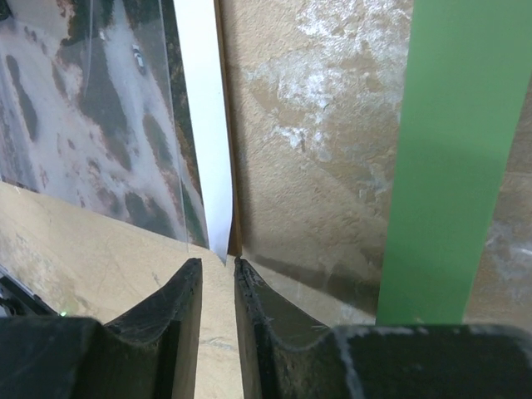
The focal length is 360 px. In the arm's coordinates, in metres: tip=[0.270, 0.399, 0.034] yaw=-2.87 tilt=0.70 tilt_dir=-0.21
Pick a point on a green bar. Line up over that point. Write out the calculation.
Green bar: pixel (475, 36)
Where the gripper would land: (236, 251)
Offset right in the picture ≈ 0.065 m
Offset up in the picture ≈ 0.090 m
Picture right, in the arm's axes = (cos(yaw), sin(yaw)) = (cos(-2.87), sin(-2.87)) = (-0.963, -0.268)
Picture up, in the arm's axes = (-sin(yaw), cos(yaw)) = (0.268, -0.963)
Move = offset right · picture right + offset up · picture up = 0.065 · (-0.963, -0.268) + 0.090 · (0.268, -0.963) = (-0.038, -0.104) m
Target = tip + move = (0.270, 0.399) + (-0.038, -0.104) = (0.232, 0.295) m
Distance to move = √((-0.038)² + (-0.104)²) = 0.111 m
Lined up before the move (within 0.02 m)? 0.111 ≥ 0.02, so no
